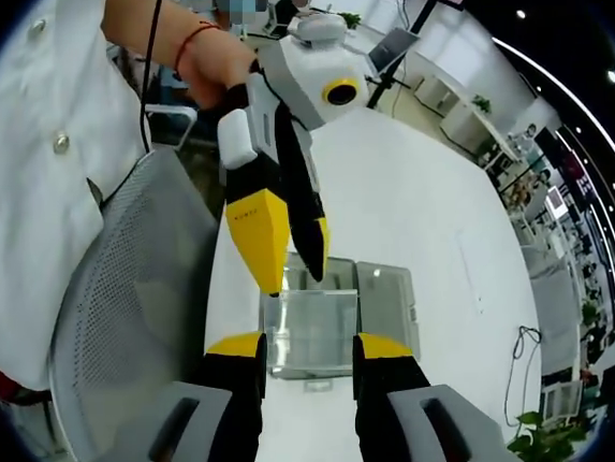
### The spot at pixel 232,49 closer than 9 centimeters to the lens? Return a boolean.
false

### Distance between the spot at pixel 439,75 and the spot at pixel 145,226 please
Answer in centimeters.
561.7 centimeters

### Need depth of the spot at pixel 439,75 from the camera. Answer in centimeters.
347.0 centimeters

